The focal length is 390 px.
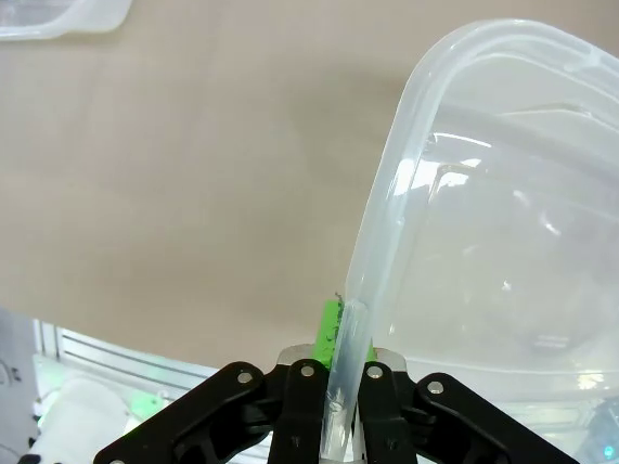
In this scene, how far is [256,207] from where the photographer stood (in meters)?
0.325

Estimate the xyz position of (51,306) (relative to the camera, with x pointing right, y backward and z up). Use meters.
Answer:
(-0.272, -0.348, -0.078)

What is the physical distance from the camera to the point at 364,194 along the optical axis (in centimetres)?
32.4

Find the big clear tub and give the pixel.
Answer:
(516,292)

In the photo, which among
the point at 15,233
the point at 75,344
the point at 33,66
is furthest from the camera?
the point at 75,344

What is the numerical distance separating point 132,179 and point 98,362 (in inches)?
14.60

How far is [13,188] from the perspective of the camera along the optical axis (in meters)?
0.313

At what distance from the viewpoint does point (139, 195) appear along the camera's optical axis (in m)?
0.320

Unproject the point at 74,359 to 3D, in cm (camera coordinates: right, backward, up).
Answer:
(-37.7, -52.7, -20.3)

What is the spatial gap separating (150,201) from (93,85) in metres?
0.117

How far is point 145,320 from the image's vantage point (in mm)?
352

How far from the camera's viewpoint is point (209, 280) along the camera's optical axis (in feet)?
1.121

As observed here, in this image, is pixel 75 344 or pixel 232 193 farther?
pixel 75 344

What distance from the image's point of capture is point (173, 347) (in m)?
0.361

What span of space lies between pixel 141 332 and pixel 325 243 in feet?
0.661

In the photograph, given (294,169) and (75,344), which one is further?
(75,344)

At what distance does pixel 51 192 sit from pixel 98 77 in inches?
4.59

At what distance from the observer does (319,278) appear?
0.343 meters
